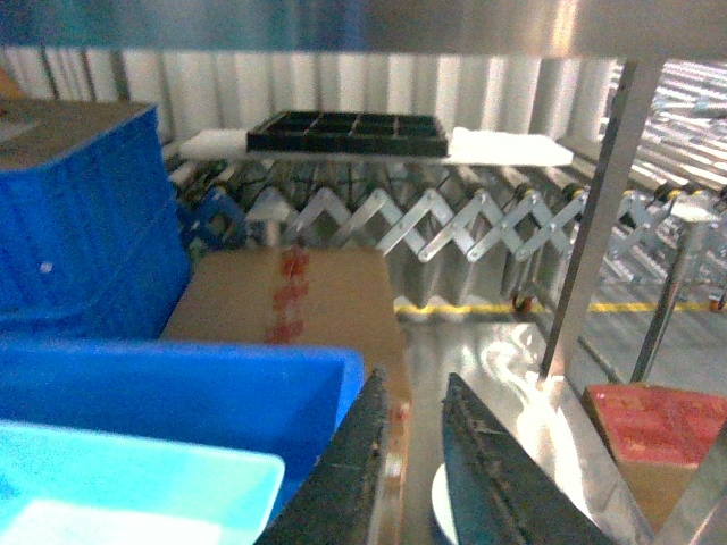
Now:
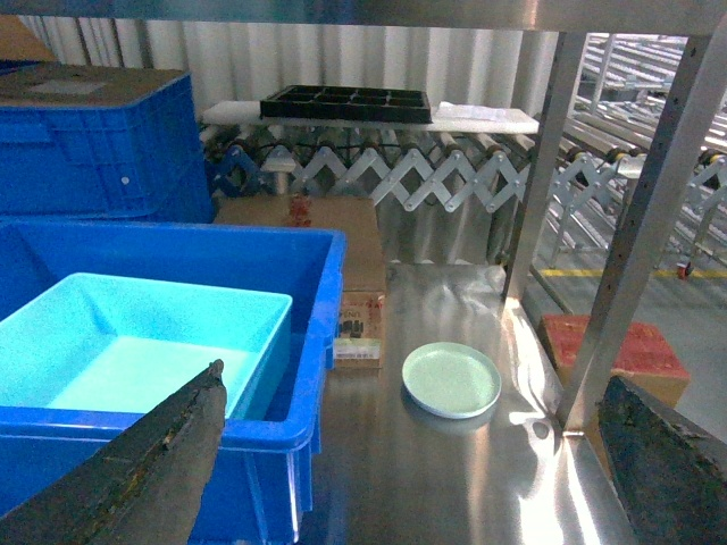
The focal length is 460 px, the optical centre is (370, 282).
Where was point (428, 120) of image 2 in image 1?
[445, 153]
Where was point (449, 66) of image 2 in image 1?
[460, 85]
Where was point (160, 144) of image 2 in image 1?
[105, 208]
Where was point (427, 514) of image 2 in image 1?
out of view
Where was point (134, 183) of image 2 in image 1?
[59, 271]
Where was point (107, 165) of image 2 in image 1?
[16, 249]
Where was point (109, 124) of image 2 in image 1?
[15, 195]
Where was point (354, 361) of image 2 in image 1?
hidden
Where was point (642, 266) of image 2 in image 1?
out of view
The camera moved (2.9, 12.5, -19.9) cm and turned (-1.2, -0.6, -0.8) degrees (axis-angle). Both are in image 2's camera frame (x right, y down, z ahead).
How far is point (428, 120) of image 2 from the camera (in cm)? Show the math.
Same point in image 1: (445, 153)
Lens distortion: small
Corrected for the turn = (445, 153) rotated by (1.2, 0.6, 0.8) degrees = (452, 143)
Shift in x = 452 - 428 = 24 px
Pixels from centre = 452 - 370 = 82 px
Depth = (focal length * move right - pixels from centre * move ahead) / shift = (460 * 2.9 - 82 * (-19.9)) / 24 = (1334 - (-1631.8)) / 24 = 2965.8 / 24 = 123.6 cm
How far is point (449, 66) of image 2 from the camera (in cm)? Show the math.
Same point in image 1: (460, 85)
Lens distortion: small
Corrected for the turn = (460, 85) rotated by (1.2, 0.6, 0.8) degrees = (469, 74)
Shift in x = 469 - 449 = 20 px
Pixels from centre = 469 - 370 = 99 px
Depth = (focal length * move right - pixels from centre * move ahead) / shift = (460 * 2.9 - 99 * (-19.9)) / 20 = (1334 - (-1970.1)) / 20 = 3304.1 / 20 = 165.2 cm
